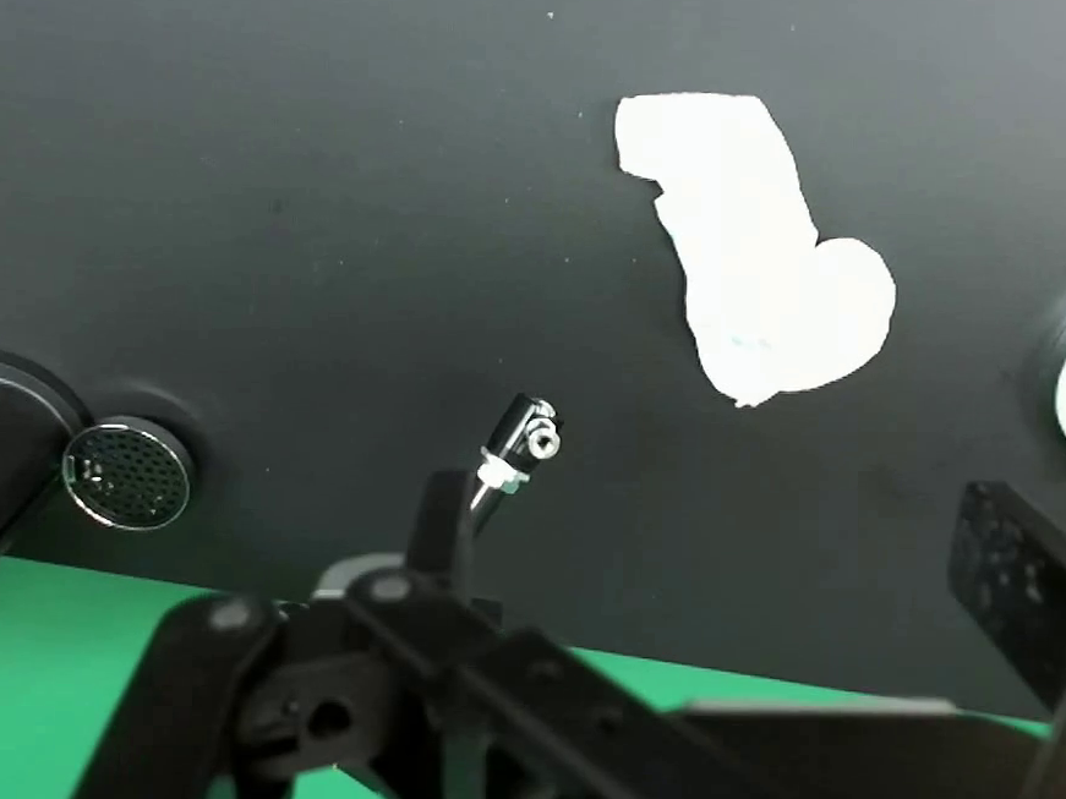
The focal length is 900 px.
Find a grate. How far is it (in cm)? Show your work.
Location: (129, 470)
Endpoints: (61, 468), (189, 479)
Apparent size = sqrt((189 - 61)^2 + (479 - 468)^2) = 128 px
True size: about 9.0 cm
Depth = focal length * true size / apparent size = 900 * 9.0 / 128 = 63.3 cm
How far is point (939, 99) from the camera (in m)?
0.556
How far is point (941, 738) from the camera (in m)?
0.093
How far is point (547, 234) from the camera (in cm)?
59.6
